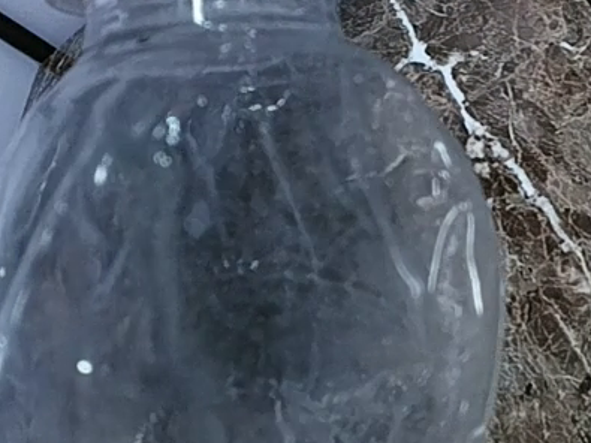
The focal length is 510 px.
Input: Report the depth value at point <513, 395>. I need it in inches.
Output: About 7.9 in
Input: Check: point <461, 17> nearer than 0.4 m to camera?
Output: Yep
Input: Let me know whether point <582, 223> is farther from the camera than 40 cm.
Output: Nope
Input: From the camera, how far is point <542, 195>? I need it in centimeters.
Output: About 22.9 cm
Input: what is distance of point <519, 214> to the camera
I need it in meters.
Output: About 0.232 m
